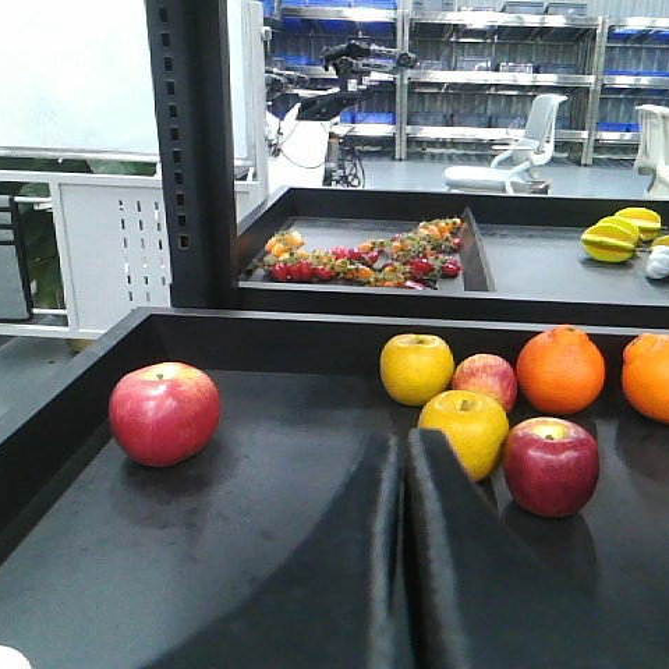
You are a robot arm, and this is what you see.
<question>What width must the gripper clear to close on the loose red apple at pixel (549, 466) in cm?</question>
<answer>Maybe 8 cm.</answer>
<question>What's the depth of the loose red apple at pixel (549, 466) in this frame in cm?</question>
<answer>The depth is 55 cm.</answer>
<question>Estimate the distance from the camera to the yellow apple at pixel (463, 431). Give it in cm.</question>
<answer>Roughly 60 cm.</answer>
